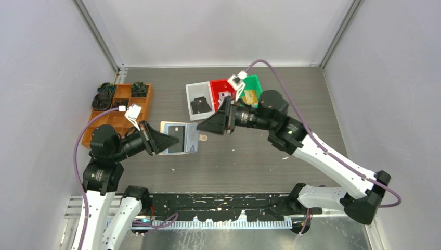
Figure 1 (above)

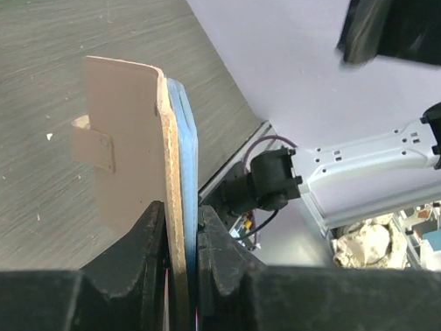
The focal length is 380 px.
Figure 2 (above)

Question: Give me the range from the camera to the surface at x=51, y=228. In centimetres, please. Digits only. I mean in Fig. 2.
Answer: 41.8

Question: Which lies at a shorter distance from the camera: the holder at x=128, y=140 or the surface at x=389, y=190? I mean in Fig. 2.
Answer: holder at x=128, y=140

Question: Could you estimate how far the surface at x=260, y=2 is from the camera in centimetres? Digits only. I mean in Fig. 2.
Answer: 80.9

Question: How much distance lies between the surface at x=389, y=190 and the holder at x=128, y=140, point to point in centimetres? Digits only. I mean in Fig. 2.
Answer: 82.7

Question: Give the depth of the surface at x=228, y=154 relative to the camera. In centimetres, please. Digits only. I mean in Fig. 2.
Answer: 76.1

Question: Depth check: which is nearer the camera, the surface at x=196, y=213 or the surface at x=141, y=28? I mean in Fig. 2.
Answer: surface at x=196, y=213

